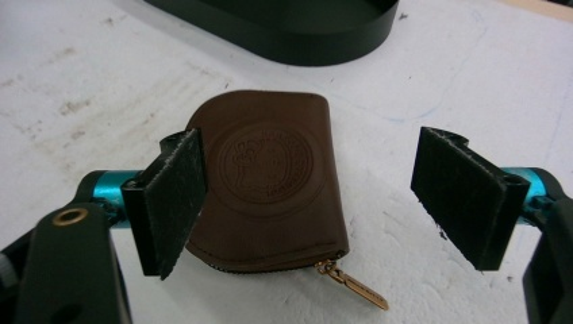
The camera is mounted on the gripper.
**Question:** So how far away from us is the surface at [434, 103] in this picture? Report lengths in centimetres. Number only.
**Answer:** 20.8

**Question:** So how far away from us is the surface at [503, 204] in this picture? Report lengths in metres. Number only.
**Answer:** 0.070

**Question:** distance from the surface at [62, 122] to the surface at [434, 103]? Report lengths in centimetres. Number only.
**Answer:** 26.6

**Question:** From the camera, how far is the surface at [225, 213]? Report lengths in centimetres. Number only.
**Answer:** 13.5

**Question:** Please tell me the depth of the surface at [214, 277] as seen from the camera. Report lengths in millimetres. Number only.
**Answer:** 145

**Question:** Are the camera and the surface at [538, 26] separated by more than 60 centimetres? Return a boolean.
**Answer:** false

